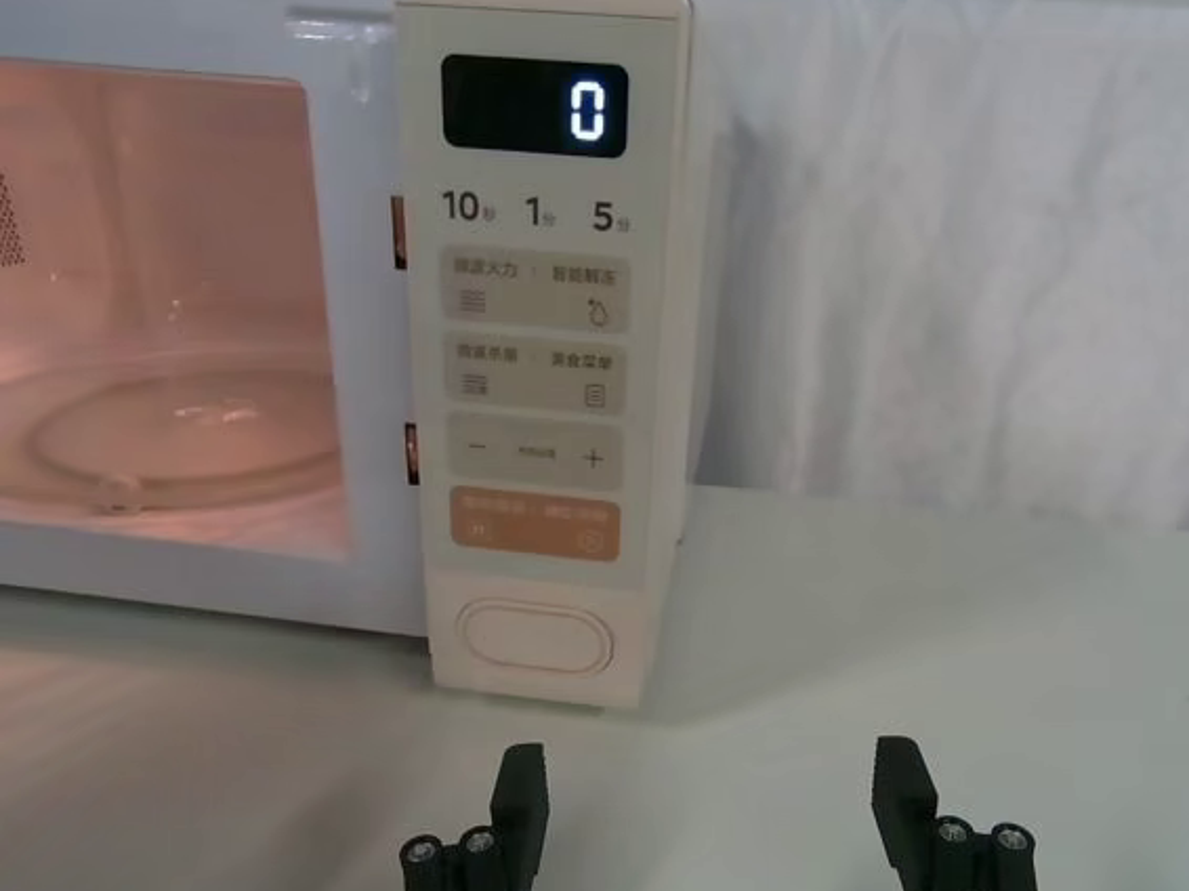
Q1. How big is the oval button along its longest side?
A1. 5.8 centimeters

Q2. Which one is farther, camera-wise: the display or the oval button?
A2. The oval button

